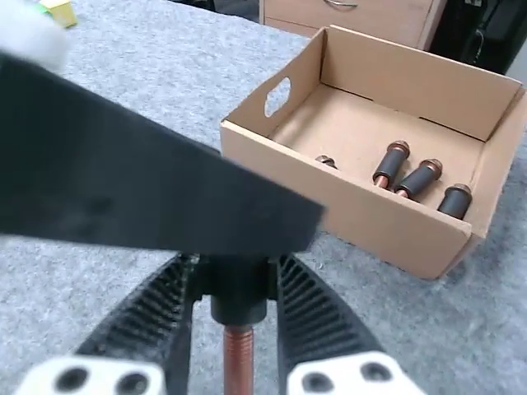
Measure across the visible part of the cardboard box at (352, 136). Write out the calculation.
Actual span ≈ 19.4 cm
Edges: (246, 98), (500, 190)
Span in pixels = √((500 − 246)² + (190 − 98)²) = 270 px
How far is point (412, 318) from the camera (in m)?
0.248
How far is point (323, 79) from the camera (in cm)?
41.6
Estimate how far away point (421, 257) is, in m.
0.250
